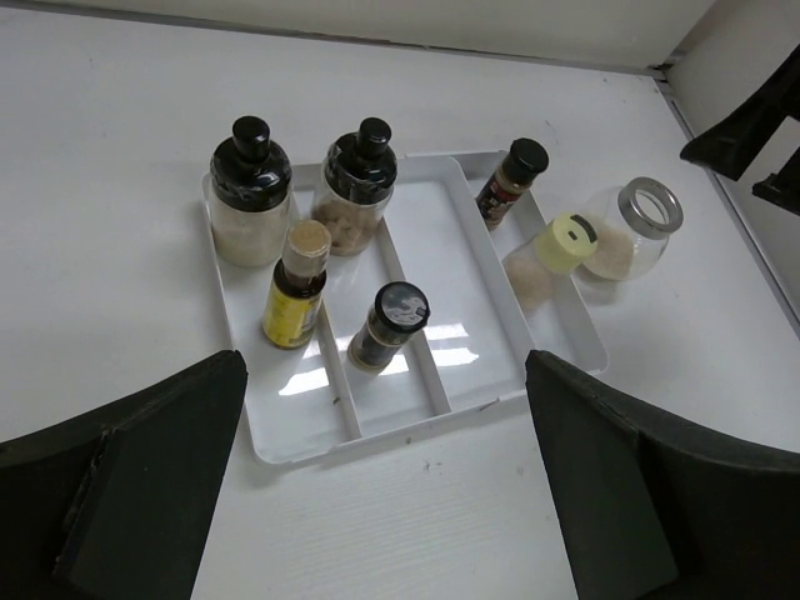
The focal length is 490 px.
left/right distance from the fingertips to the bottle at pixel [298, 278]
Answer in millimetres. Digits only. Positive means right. -62
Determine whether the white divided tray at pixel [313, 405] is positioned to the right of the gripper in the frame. No.
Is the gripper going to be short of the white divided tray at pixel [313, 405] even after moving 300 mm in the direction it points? No.
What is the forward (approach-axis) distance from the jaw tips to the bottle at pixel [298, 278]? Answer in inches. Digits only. 5.2
